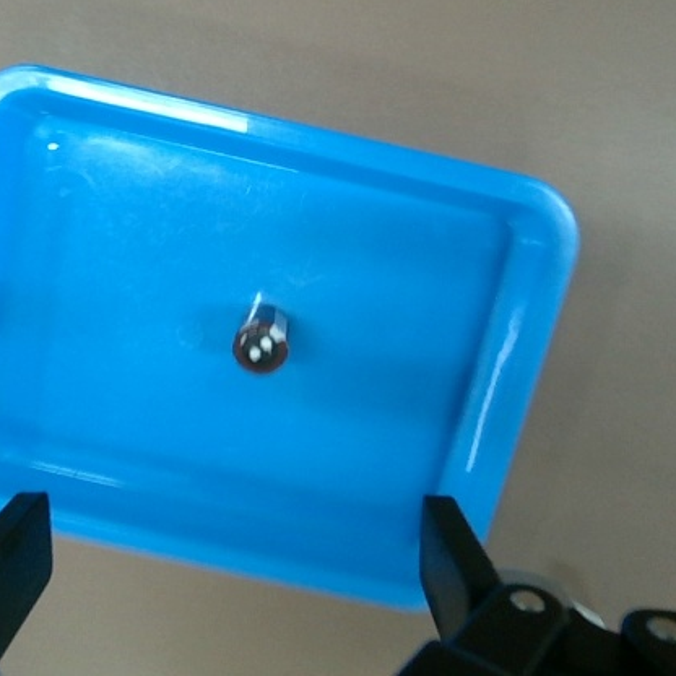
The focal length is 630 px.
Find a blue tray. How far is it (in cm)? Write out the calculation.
Location: (127, 216)
Endpoints: (187, 560), (285, 122)
Span in pixels = √((285 - 187)² + (560 - 122)²) = 449 px
Actual span ≈ 26.0 cm
Distance = focal length · actual span / span in pixels = 630 · 26.0 / 449 = 36.5 cm
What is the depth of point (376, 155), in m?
0.326
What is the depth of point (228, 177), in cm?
35.9
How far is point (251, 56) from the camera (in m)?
0.346
